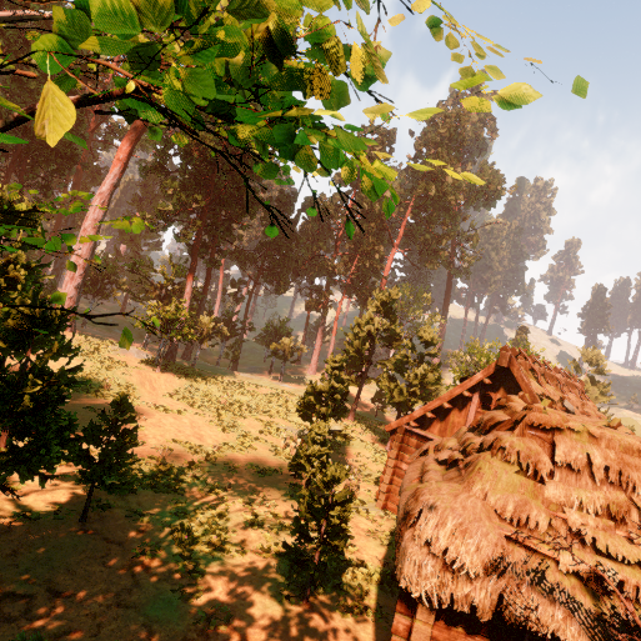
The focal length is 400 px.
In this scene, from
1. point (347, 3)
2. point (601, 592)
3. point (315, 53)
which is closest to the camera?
point (347, 3)

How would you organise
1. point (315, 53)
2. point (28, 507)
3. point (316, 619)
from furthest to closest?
1. point (28, 507)
2. point (316, 619)
3. point (315, 53)

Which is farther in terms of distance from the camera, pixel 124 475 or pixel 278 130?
pixel 124 475

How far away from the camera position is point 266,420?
28133mm

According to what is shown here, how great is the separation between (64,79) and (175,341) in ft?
103

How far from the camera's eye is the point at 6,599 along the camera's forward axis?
8911 millimetres

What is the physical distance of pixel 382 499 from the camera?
17.4 m

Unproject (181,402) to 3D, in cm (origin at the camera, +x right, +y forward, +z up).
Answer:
(-906, 2729, -544)

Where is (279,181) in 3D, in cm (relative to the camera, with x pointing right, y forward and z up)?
(-75, 755, 260)

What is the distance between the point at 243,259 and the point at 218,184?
13138 mm

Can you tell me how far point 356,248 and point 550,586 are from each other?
5197 cm

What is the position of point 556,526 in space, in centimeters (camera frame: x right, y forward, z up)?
(412, 667, -358)

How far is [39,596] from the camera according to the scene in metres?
9.16

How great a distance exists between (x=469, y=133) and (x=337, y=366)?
60.3 metres

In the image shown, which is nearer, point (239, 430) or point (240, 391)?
point (239, 430)

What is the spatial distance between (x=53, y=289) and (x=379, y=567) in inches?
1623

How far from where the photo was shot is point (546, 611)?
5812 mm

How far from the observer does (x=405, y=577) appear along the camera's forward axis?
674cm

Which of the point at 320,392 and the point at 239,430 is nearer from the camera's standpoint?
the point at 320,392

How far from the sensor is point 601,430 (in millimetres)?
7773

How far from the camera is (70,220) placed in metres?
48.1

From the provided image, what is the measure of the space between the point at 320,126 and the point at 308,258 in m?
55.7

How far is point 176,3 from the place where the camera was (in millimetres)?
2115
